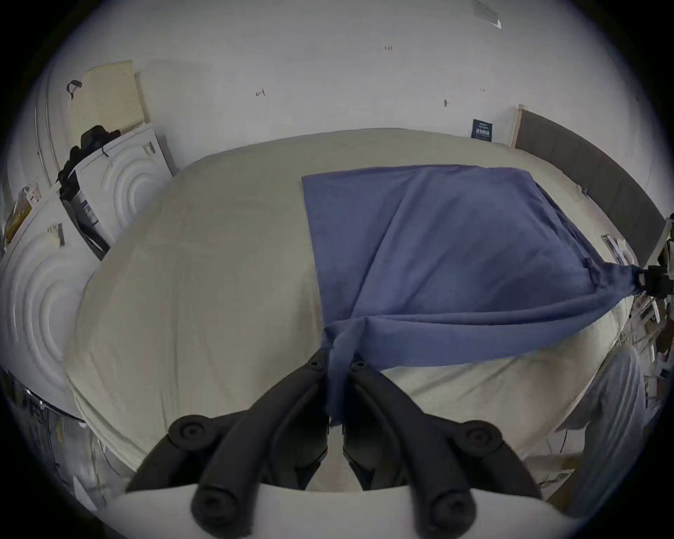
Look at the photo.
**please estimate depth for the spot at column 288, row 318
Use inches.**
7.3 in.

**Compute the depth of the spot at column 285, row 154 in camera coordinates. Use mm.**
550 mm.

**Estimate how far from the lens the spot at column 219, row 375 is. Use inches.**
5.8 in.

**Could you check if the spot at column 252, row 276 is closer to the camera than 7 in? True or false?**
False.

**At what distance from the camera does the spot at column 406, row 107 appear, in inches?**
30.2 in.

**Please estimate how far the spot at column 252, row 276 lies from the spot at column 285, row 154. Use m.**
0.503 m.

